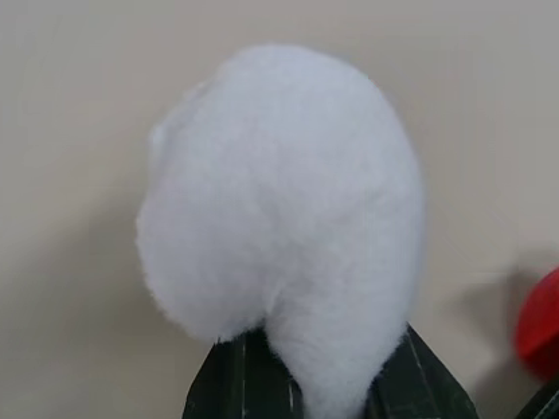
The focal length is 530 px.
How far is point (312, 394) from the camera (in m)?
0.065
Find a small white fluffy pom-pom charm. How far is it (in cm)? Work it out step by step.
Pixel: (282, 214)
Edge pixels: (204, 340), (417, 165)
Apparent size = √((417 - 204)² + (340 - 165)²) = 276 px
Real size ≈ 3.6 cm
Distance from the camera = focal length · real size / apparent size = 530 · 3.6 / 276 = 6.9 cm
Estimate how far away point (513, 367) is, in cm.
12.1
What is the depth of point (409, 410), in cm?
6.3
